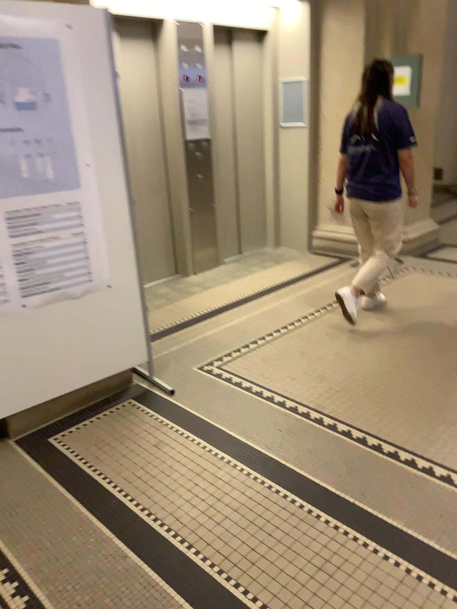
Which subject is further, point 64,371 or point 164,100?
point 164,100

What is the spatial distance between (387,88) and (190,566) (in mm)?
2947

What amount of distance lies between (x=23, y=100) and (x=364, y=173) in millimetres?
2112

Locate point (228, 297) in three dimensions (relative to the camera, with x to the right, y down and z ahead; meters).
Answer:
(0.01, 0.00, 4.34)

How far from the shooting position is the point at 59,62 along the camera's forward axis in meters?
2.23

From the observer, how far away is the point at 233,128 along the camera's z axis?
4.96 m

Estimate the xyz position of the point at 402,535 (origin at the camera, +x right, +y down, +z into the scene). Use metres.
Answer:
(0.63, 0.85, 1.82)

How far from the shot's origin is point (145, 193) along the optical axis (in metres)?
4.58

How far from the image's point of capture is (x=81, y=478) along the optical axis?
7.25ft

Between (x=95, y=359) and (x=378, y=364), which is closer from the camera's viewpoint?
(x=95, y=359)

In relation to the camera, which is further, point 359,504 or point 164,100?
point 164,100

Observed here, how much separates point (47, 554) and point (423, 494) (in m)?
1.44

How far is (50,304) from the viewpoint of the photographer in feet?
8.11

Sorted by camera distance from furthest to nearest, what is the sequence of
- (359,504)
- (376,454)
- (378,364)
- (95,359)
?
1. (378,364)
2. (95,359)
3. (376,454)
4. (359,504)

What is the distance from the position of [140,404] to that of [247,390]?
60cm

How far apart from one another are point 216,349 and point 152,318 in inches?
30.9

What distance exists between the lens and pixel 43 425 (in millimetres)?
2588

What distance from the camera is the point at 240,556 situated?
70.0 inches

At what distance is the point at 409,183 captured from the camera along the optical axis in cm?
334

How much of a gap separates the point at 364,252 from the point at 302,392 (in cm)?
140

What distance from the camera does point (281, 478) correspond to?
216cm

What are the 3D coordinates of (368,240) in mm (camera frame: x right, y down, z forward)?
(1017, -414, 3652)

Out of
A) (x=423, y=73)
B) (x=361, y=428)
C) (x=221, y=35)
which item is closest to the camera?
(x=361, y=428)
